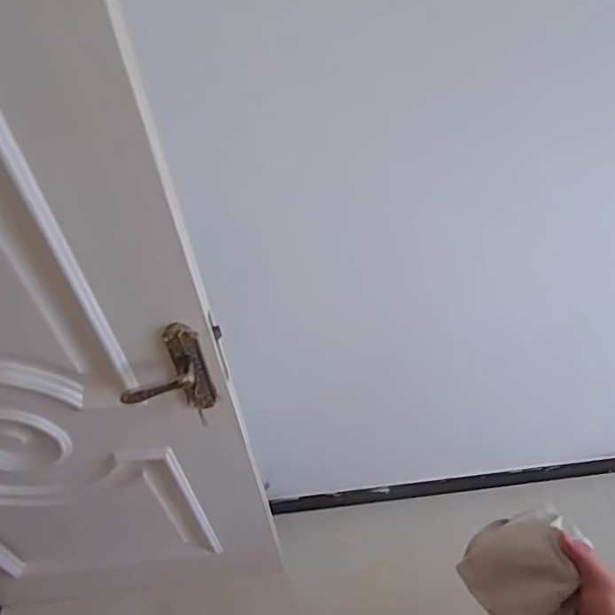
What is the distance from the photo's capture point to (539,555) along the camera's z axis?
0.490 meters

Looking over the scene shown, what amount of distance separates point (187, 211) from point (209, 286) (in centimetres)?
19.9

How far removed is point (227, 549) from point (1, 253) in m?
0.919

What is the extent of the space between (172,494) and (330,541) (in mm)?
678

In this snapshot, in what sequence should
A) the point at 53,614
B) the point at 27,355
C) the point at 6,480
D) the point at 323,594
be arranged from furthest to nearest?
the point at 323,594 → the point at 53,614 → the point at 6,480 → the point at 27,355

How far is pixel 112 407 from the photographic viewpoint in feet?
3.271

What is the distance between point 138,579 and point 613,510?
4.723 ft

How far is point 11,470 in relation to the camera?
1130mm

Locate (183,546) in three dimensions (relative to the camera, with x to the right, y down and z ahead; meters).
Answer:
(-0.315, 0.615, 1.447)

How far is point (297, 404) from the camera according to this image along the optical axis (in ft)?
5.608

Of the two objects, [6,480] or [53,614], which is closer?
[6,480]

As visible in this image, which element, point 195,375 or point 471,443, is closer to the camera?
point 195,375

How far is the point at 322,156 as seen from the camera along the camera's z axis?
1634 mm

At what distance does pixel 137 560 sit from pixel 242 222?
924 millimetres

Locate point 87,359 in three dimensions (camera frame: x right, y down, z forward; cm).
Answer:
(-33.2, 8.6, 93.2)

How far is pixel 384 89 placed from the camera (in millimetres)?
1615

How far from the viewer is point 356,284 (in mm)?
1754

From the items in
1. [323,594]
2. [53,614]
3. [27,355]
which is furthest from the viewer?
[323,594]

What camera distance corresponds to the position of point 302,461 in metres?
1.696

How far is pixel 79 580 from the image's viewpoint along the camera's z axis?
1.467 metres

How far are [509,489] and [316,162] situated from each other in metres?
1.148

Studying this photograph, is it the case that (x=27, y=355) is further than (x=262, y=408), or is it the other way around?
(x=262, y=408)

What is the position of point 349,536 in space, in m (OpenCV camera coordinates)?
(0.131, 0.720, 1.712)
